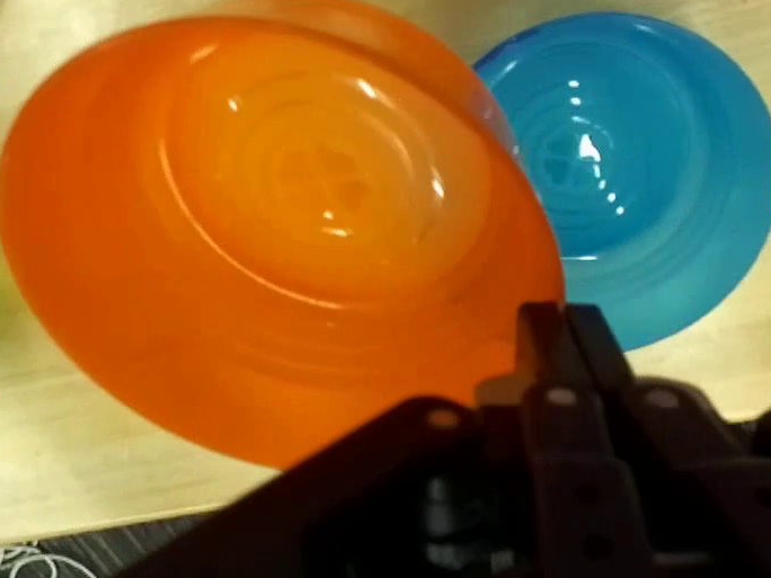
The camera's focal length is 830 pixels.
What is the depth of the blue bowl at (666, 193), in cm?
29.4
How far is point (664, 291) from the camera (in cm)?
30.4
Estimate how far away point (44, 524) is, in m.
0.402
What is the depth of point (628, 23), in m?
0.284
